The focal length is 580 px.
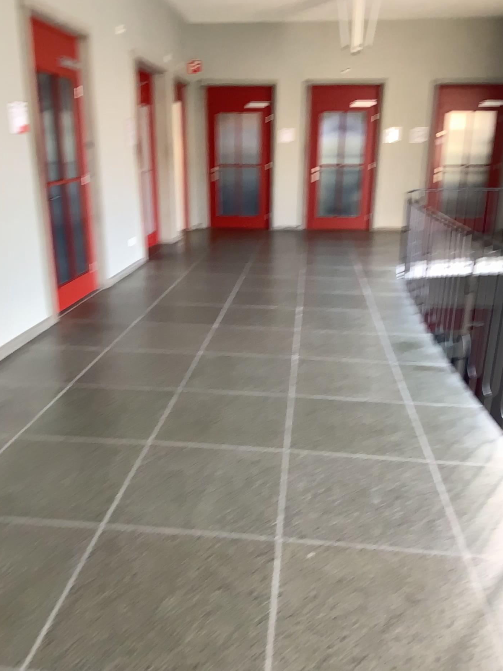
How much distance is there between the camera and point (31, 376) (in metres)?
3.74

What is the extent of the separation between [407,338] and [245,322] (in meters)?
1.33

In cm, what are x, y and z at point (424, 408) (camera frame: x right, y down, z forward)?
(101, 43, 338)

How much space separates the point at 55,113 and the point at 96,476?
359 cm

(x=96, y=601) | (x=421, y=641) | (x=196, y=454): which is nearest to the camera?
(x=421, y=641)

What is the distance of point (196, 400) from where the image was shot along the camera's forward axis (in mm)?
3428

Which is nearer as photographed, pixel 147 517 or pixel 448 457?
pixel 147 517

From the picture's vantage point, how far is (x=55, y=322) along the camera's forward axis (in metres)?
4.78

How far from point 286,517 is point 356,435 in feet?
2.71

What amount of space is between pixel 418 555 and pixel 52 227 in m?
4.00

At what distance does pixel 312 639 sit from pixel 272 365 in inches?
92.1

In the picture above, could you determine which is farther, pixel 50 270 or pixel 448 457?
pixel 50 270

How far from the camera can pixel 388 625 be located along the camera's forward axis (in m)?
1.82

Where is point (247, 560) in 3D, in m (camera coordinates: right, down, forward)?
(-0.01, 0.82, 2.10)

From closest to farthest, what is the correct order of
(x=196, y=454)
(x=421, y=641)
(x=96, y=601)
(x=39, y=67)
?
(x=421, y=641) → (x=96, y=601) → (x=196, y=454) → (x=39, y=67)

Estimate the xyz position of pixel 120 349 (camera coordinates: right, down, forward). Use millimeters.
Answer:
(-957, 101, 4238)

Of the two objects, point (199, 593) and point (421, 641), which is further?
point (199, 593)

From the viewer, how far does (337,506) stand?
7.97 feet

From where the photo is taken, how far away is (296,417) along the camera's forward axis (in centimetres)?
325

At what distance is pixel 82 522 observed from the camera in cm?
229

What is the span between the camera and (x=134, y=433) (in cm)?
302

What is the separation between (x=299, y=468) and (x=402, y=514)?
0.53m

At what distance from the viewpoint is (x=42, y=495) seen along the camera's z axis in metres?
2.47
